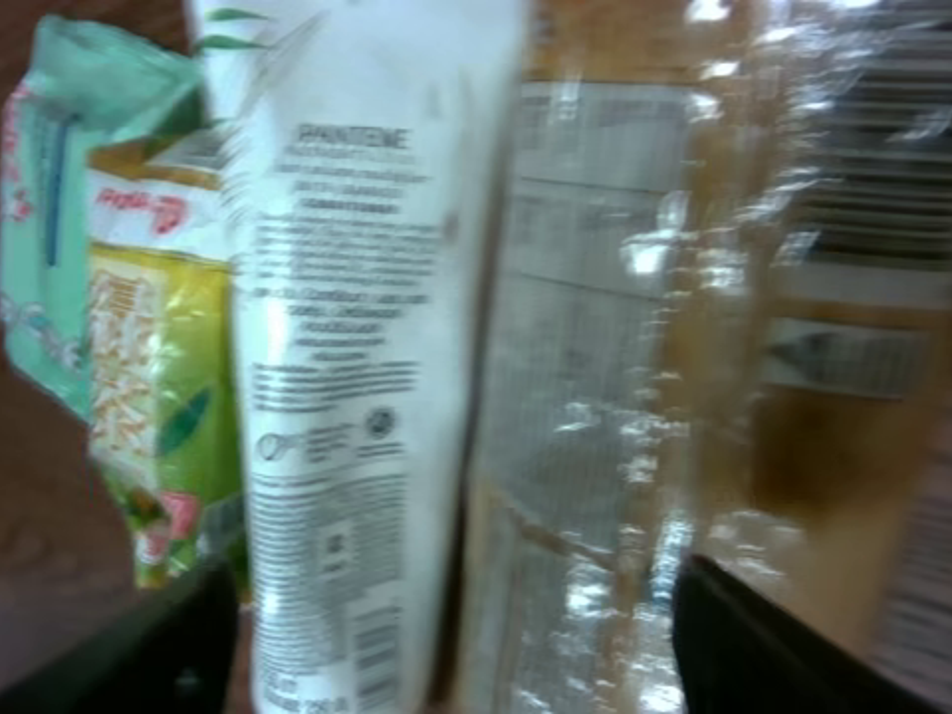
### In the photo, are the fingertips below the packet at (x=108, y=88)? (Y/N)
Y

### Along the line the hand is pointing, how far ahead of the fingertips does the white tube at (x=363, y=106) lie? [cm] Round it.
7

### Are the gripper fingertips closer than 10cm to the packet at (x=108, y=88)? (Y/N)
N

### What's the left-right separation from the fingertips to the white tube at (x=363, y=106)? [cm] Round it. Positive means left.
2

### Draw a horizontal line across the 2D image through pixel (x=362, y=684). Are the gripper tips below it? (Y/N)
N

